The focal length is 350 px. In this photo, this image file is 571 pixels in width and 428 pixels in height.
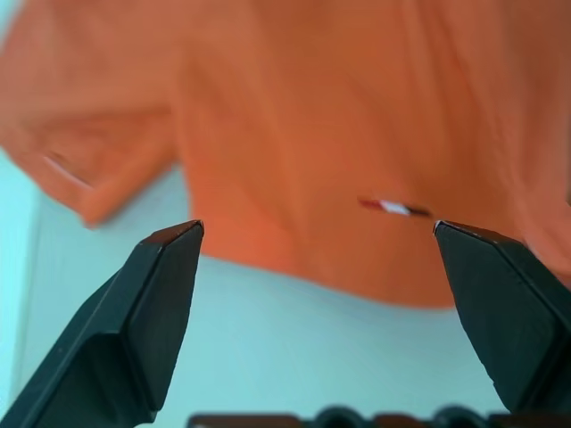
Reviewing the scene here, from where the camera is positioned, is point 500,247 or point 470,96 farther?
point 470,96

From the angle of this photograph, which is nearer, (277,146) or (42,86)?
(277,146)

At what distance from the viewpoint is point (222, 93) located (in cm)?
21.7

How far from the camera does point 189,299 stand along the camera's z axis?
0.298ft

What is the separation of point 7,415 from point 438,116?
7.38 inches

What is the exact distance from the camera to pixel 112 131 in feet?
0.86

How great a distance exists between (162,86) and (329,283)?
17.2cm

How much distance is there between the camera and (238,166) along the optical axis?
0.21 meters

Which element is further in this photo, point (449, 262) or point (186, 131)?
point (186, 131)

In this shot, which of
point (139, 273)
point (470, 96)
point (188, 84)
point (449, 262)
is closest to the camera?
point (139, 273)

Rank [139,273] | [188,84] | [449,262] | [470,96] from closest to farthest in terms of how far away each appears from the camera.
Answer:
[139,273] < [449,262] < [470,96] < [188,84]

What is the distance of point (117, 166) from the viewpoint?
0.26 meters

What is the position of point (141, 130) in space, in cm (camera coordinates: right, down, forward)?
(-10.2, -6.0, 24.8)

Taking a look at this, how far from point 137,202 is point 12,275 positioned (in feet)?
0.55

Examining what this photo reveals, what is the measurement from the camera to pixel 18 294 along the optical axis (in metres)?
0.32

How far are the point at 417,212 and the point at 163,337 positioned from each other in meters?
0.13

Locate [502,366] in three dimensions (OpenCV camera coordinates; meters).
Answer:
(0.045, 0.032, 0.072)

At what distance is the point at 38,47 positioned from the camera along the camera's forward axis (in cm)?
29.2

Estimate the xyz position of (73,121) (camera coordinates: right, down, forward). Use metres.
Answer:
(-0.167, -0.073, 0.273)

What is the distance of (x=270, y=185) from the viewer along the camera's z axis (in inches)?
8.05

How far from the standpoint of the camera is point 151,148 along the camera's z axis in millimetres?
244
